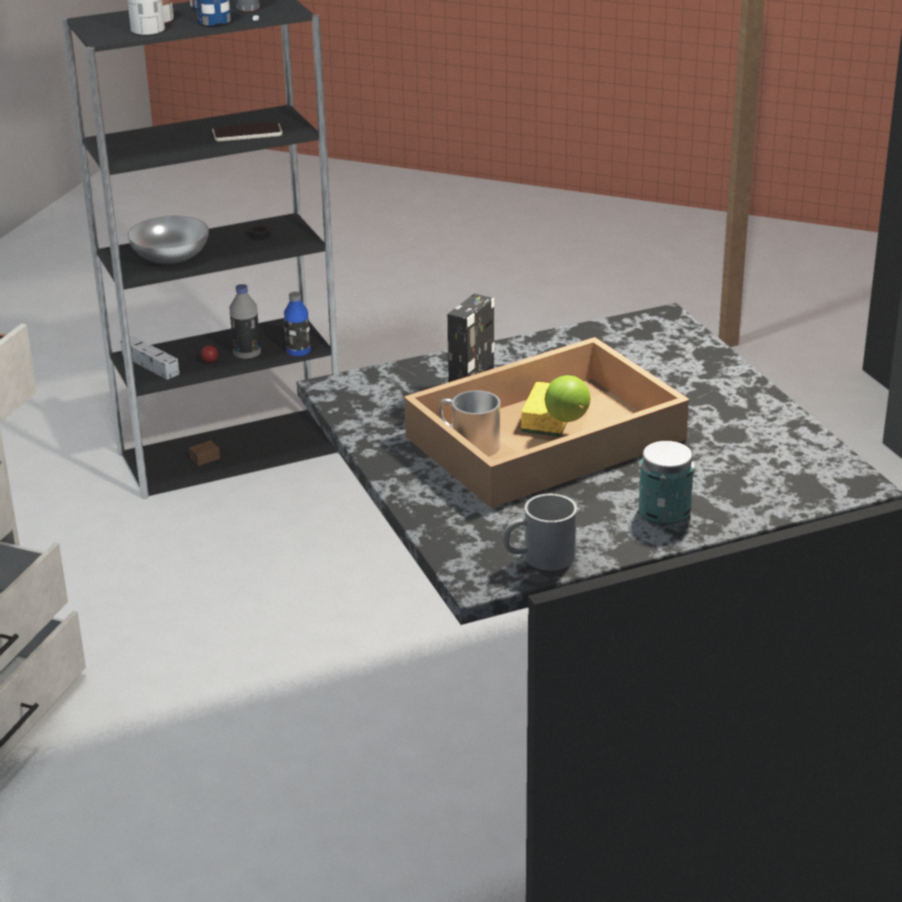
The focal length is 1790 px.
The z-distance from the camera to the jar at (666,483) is 2.7 metres.
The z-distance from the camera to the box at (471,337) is 2.9 metres.
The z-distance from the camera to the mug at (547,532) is 2.6 metres.
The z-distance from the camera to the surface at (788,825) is 2.6 metres.
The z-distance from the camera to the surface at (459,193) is 6.1 metres.
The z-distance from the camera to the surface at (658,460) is 2.7 metres.
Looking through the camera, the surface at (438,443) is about 2.8 metres away.
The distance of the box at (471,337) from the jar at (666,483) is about 0.5 metres.
